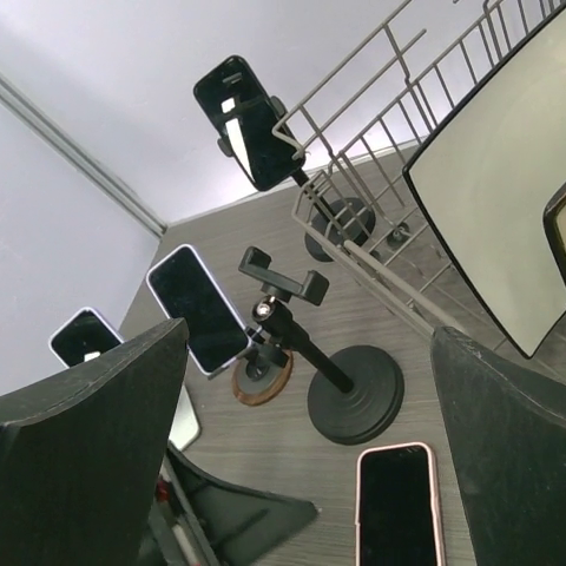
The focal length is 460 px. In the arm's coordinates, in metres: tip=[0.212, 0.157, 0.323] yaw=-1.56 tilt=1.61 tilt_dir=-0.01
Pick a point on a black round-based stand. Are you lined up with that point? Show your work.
Black round-based stand: at (354, 418)
Spot straight below the gripper: (529, 544)
Error right in the picture ≈ -0.132 m
Error up in the picture ≈ 0.126 m
Picture right, in the arm's axes = (cos(yaw), sin(yaw)) = (cos(-1.56), sin(-1.56)) = (0.011, -1.000)
Picture up, in the arm's axes = (-sin(yaw), cos(yaw)) = (1.000, 0.011)
Move = error right * picture right + error up * picture up = -0.132 * (0.011, -1.000) + 0.126 * (1.000, 0.011) = (0.125, 0.133) m
Goal = tip + move = (0.212, 0.157) + (0.125, 0.133) = (0.337, 0.290) m
Length of the move = sqrt(0.125^2 + 0.133^2) = 0.183 m
Lined up (within 0.02 m)? 0.183 >= 0.02, so no
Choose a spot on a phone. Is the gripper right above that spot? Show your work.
Phone: at (399, 531)
Spot straight below the gripper: (529, 544)
Error right in the picture ≈ -0.099 m
Error up in the picture ≈ 0.019 m
Picture right, in the arm's axes = (cos(yaw), sin(yaw)) = (cos(-1.56), sin(-1.56)) = (0.011, -1.000)
Picture up, in the arm's axes = (-sin(yaw), cos(yaw)) = (1.000, 0.011)
Move = error right * picture right + error up * picture up = -0.099 * (0.011, -1.000) + 0.019 * (1.000, 0.011) = (0.018, 0.099) m
Goal = tip + move = (0.212, 0.157) + (0.018, 0.099) = (0.230, 0.256) m
Length of the move = sqrt(0.018^2 + 0.099^2) = 0.101 m
Lined up (within 0.02 m)? 0.101 >= 0.02, so no
